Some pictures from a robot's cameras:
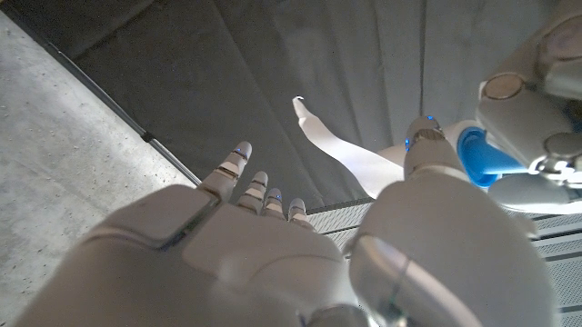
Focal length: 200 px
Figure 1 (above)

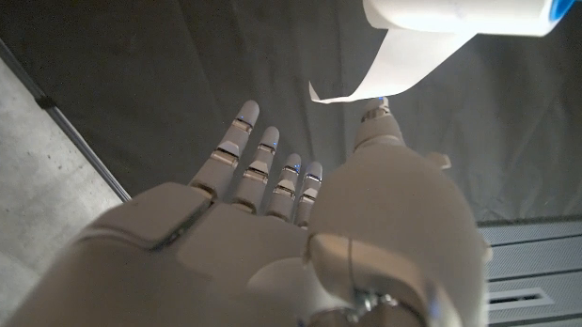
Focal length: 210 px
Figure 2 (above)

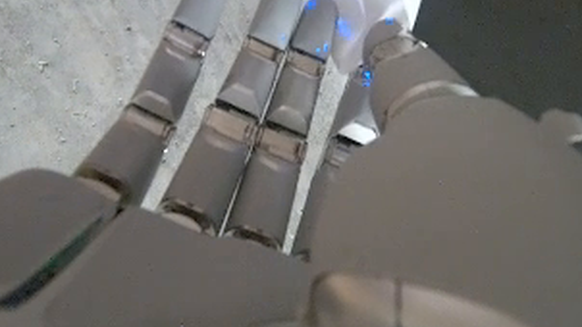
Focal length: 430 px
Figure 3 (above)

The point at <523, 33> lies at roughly 0.54 metres from the camera.
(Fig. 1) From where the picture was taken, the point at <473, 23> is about 0.42 metres away.
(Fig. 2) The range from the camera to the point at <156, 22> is 0.41 metres.
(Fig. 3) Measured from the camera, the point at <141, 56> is 0.55 metres away.
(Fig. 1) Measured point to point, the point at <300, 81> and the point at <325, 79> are 0.06 metres apart.
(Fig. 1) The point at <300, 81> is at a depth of 0.50 metres.
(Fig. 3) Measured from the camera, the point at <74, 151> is 0.50 metres away.
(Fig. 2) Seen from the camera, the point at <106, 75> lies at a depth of 0.47 metres.
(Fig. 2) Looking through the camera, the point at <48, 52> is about 0.44 metres away.
